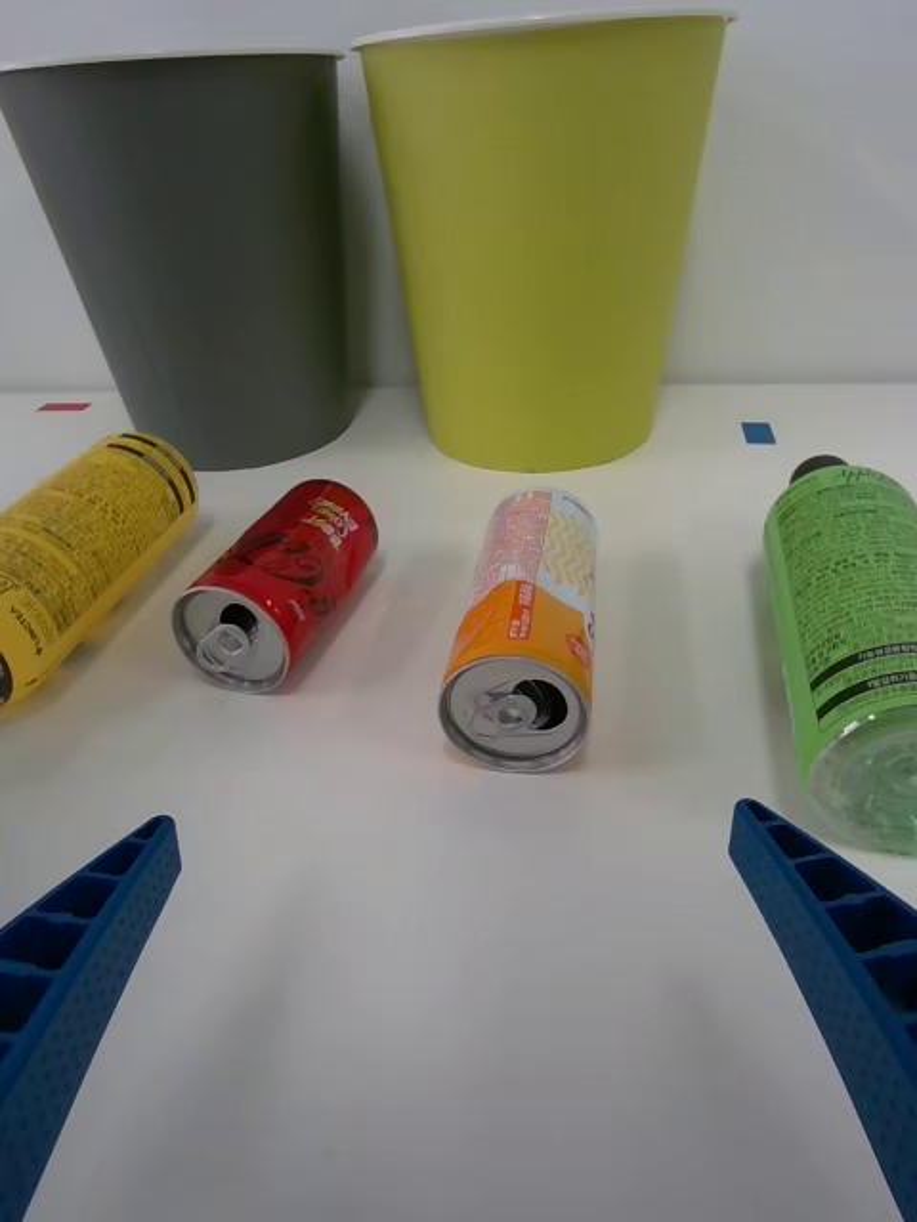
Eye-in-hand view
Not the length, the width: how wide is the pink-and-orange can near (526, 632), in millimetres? 48 millimetres
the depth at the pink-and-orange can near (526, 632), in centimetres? 25.4 centimetres
